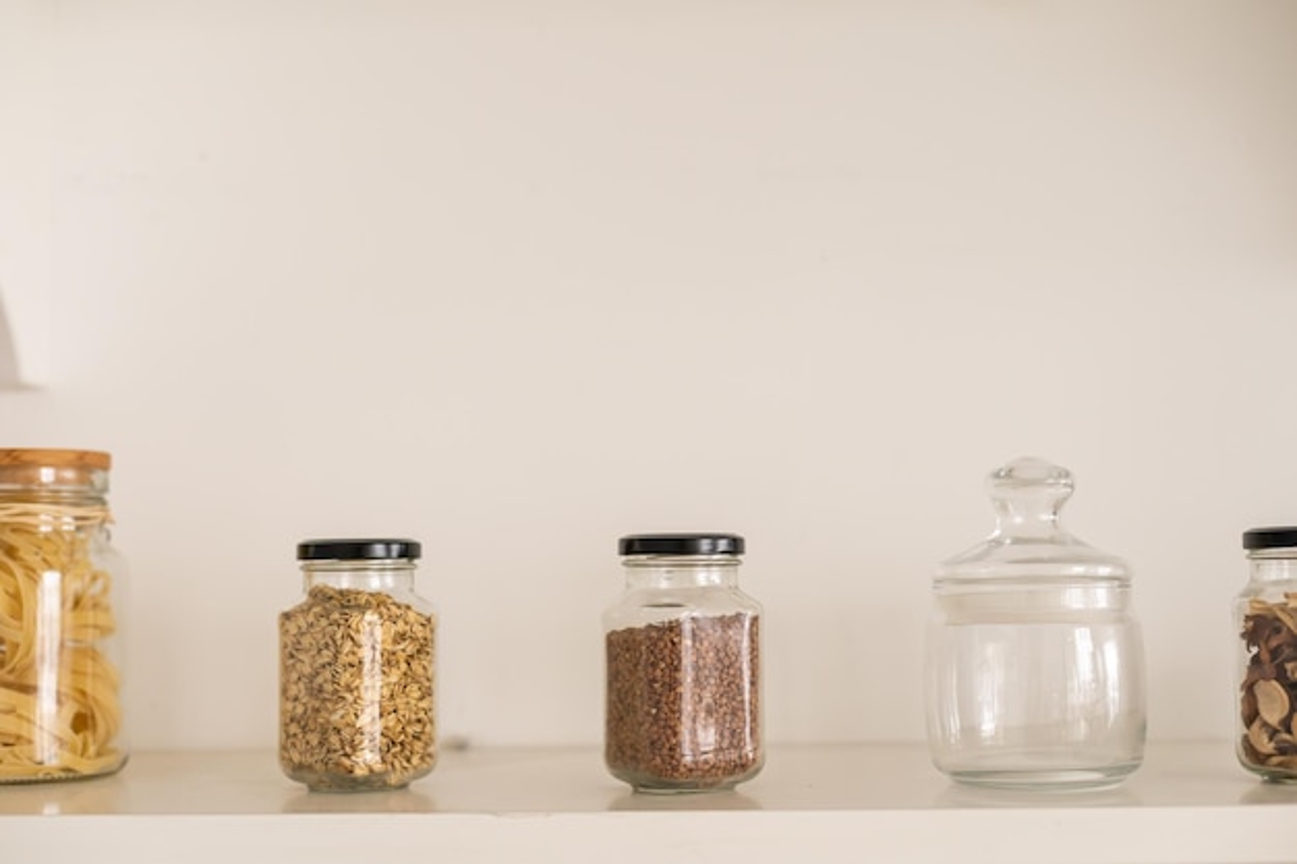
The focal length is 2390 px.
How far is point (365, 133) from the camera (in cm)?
153.5
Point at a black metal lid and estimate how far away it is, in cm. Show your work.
Location: (680, 545)
Edges: (618, 545), (742, 543)
Span in pixels = √((742 - 618)² + (545 - 543)²) = 124 px
Physical span ≈ 6.7 cm
Depth = focal length × physical span / span in pixels = 2390 × 6.7 / 124 = 129.1 cm
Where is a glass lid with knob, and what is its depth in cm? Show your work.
Location: (1030, 533)
Edges: (943, 562), (1126, 564)
Span in pixels = √((1126 - 943)² + (564 - 562)²) = 183 px
Physical span ≈ 10.1 cm
Depth = focal length × physical span / span in pixels = 2390 × 10.1 / 183 = 131.9 cm
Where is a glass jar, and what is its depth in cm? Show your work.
Location: (1034, 649)
Edges: (1026, 458), (1043, 786)
Span in pixels = √((1043 - 1026)² + (786 - 458)²) = 328 px
Physical span ≈ 17.9 cm
Depth = focal length × physical span / span in pixels = 2390 × 17.9 / 328 = 130.4 cm
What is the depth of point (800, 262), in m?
1.519
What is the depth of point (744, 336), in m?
1.514
